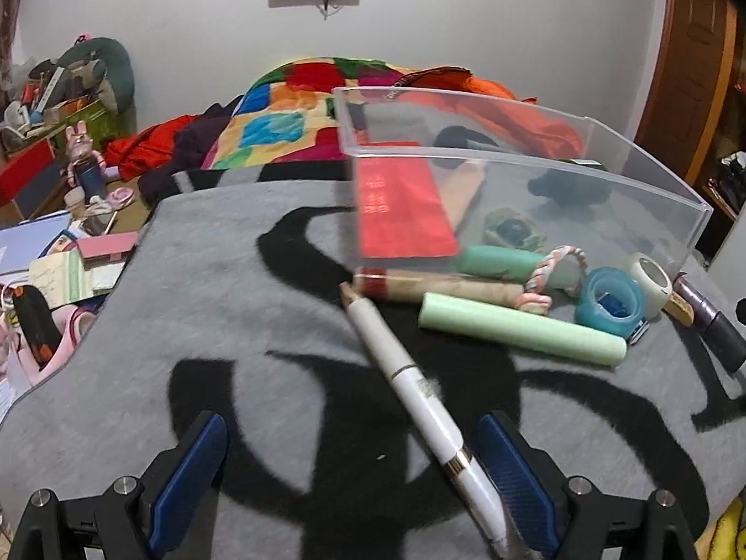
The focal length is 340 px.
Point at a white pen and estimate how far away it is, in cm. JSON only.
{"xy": [419, 397], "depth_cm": 11.5}
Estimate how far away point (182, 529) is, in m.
0.07
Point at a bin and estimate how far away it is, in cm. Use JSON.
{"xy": [519, 147], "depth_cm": 25.4}
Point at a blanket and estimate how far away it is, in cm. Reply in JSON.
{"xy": [253, 319], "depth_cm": 15.3}
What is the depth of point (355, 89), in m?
0.22
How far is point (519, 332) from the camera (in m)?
0.14
